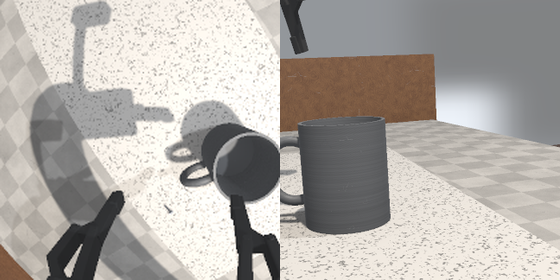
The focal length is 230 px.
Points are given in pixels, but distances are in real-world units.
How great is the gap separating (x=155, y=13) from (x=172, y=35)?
0.041 metres

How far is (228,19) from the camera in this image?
0.279 meters

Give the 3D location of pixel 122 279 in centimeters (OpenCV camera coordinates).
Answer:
(-4.8, 25.3, 37.7)

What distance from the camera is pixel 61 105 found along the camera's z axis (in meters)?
0.334

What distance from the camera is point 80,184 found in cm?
35.1

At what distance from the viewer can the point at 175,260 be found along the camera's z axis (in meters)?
0.355

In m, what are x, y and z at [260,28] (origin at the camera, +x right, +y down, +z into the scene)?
(0.163, -0.166, 0.274)

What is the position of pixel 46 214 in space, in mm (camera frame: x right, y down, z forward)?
(-171, 122, 371)

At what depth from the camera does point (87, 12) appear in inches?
12.04

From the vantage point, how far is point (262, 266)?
13.29 inches

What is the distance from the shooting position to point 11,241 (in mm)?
399

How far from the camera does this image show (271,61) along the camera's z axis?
280 millimetres

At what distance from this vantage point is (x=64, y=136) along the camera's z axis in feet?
1.119

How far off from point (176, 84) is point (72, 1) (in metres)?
0.210
